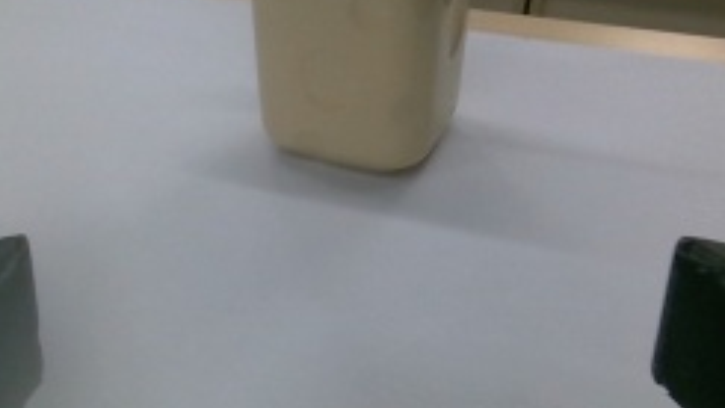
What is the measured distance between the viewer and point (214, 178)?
289mm

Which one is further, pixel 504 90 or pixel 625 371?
pixel 504 90

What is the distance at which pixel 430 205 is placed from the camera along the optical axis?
276 millimetres

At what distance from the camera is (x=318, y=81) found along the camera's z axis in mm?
271

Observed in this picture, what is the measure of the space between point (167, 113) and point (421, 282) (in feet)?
0.59

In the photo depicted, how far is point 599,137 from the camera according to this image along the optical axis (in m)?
0.32

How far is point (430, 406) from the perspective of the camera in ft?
0.63

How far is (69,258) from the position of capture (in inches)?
9.53

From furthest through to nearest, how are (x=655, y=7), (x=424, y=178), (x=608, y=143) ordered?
(x=655, y=7) > (x=608, y=143) > (x=424, y=178)

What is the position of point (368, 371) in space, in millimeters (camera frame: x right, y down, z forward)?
(1, 52, 203)

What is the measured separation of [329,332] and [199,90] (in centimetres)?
20.3

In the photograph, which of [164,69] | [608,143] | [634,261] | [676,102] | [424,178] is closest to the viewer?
[634,261]

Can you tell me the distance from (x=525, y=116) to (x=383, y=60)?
0.11 metres

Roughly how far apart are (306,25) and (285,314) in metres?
0.12

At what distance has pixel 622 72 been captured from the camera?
0.39m

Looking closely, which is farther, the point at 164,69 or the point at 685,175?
the point at 164,69

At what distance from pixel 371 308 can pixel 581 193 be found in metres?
0.11

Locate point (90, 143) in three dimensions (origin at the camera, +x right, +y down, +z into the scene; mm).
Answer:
(-138, -31, 314)

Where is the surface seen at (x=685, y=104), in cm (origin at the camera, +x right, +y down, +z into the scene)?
(16.5, -5.1, 35.4)

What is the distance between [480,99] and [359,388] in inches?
8.14

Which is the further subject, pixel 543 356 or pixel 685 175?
pixel 685 175

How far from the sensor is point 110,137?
0.32m

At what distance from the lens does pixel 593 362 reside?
20.9cm
